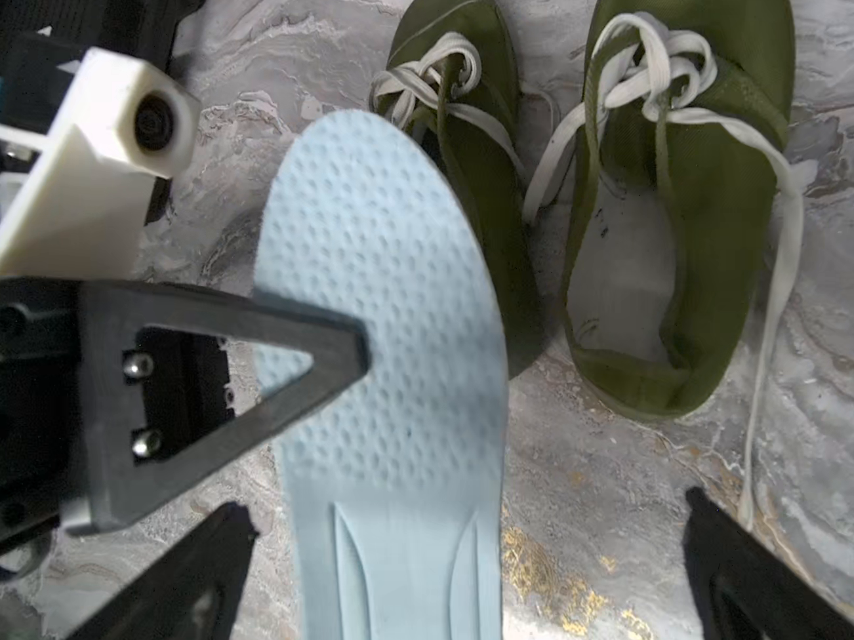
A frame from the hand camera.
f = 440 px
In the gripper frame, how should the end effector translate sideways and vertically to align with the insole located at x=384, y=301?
To center the insole located at x=384, y=301 on the tool axis, the gripper moves 2.7 cm to the left and 2.1 cm up.
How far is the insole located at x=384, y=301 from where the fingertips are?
The fingertips are 6.6 cm from the insole located at x=384, y=301.
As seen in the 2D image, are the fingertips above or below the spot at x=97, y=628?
In the 2D image, the fingertips are above the spot at x=97, y=628.
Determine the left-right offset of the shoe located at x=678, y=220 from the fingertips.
Probably 9.5 cm to the right.
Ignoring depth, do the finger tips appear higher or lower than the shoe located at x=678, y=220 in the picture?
In the picture, the finger tips appear lower than the shoe located at x=678, y=220.
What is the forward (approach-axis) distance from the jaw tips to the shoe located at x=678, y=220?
13.3 cm from the fingertips.
